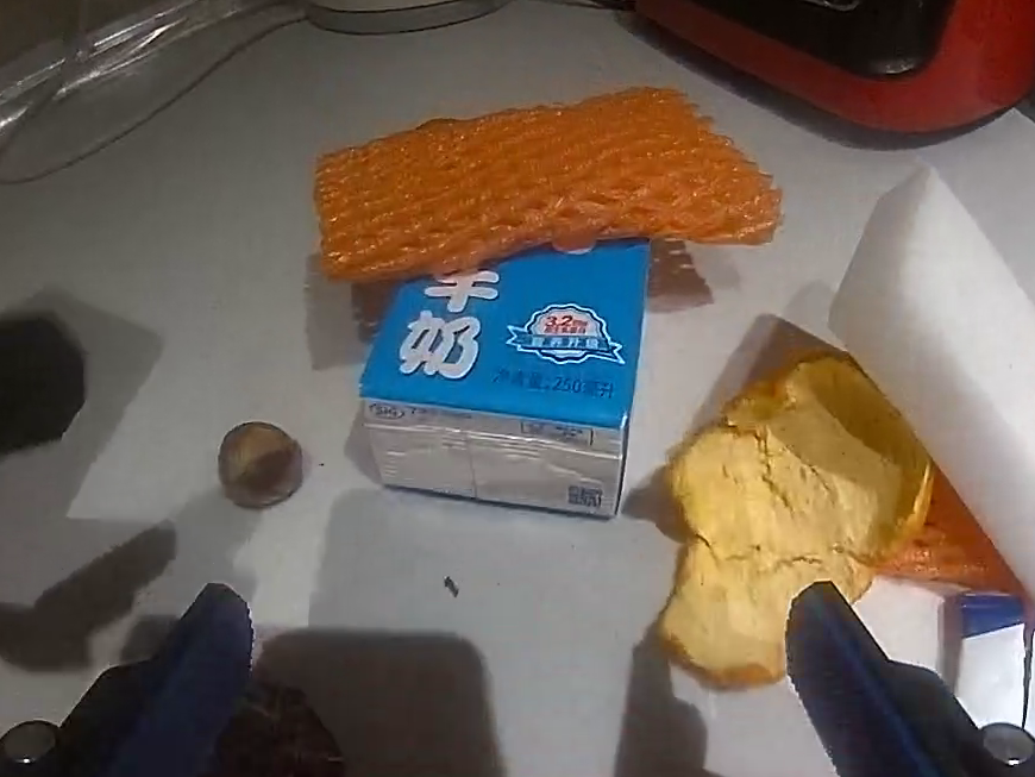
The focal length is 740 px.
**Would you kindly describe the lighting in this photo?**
Rather dim, with dark shadows.

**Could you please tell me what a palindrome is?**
A palindrome is a word or phrase that reads the same forwards and backwards, such as "level".

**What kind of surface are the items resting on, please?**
They are resting on a plain, light grey or white surface.

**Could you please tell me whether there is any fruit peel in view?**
Yes, there is.

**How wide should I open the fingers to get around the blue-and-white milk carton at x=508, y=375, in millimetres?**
~65 mm

